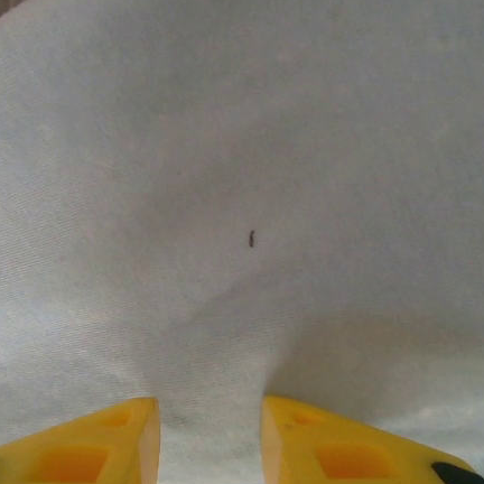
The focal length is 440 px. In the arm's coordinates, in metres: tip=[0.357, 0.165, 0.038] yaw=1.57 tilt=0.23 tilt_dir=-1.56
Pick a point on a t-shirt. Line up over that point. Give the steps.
T-shirt: pixel (215, 211)
Spot straight below the gripper: (228, 356)
Offset right in the picture ≈ -0.003 m
Offset up in the picture ≈ 0.039 m
Picture right, in the arm's axes = (cos(yaw), sin(yaw)) = (cos(1.57), sin(1.57)) = (0.001, 1.000)
Picture up, in the arm's axes = (-sin(yaw), cos(yaw)) = (-1.000, 0.001)
Move = offset right · picture right + offset up · picture up = -0.003 · (0.001, 1.000) + 0.039 · (-1.000, 0.001) = (-0.039, -0.003) m
Target = tip + move = (0.357, 0.165) + (-0.039, -0.003) = (0.318, 0.162) m
Distance to move = √((-0.039)² + (-0.003)²) = 0.039 m
Lined up already (within 0.02 m)? 0.039 ≥ 0.02, so no
